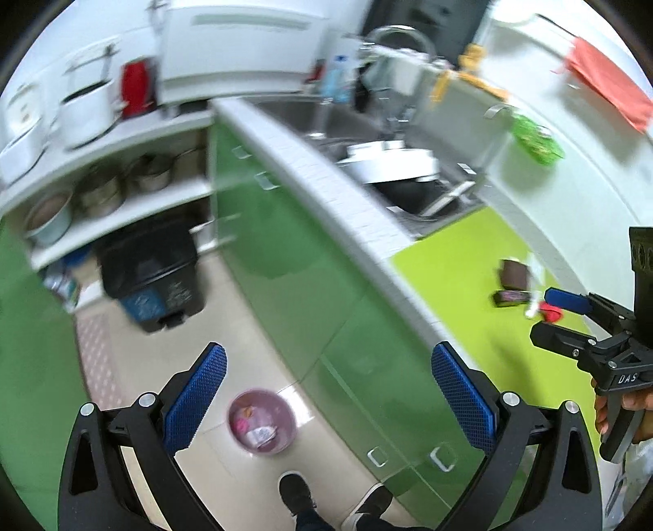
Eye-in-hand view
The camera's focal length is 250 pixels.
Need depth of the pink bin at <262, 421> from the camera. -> 0.762 meters
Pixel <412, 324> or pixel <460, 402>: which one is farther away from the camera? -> pixel <412, 324>
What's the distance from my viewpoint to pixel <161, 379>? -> 0.817 meters
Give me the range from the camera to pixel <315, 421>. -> 0.899 meters
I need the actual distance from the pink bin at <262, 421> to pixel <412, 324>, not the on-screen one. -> 0.721 meters
